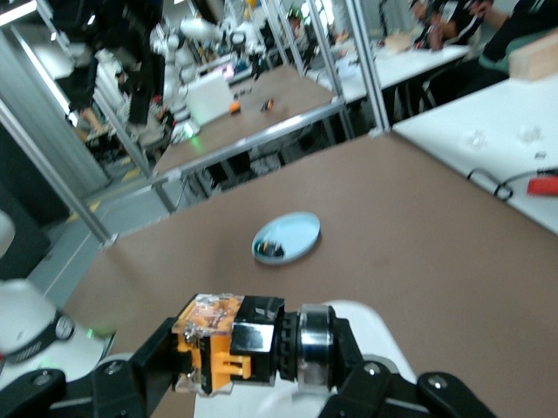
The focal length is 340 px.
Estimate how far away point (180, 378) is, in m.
0.133
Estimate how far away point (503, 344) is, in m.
0.468
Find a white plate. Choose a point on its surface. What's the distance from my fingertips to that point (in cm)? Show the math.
Where the fingertips would meet: pixel (258, 333), depth ~ 16.4 cm
White plate: pixel (295, 230), depth ~ 89.5 cm
Forward = object depth - fingertip depth = 89.5 - 16.4 = 73.1 cm
Right of the fingertips ~ 4.8 cm
Down from the fingertips ~ -0.7 cm
Straight-line distance = sqrt(forward**2 + right**2 + down**2) = sqrt(73.1**2 + 4.8**2 + (-0.7)**2) = 73.3 cm
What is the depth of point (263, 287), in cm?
76.3
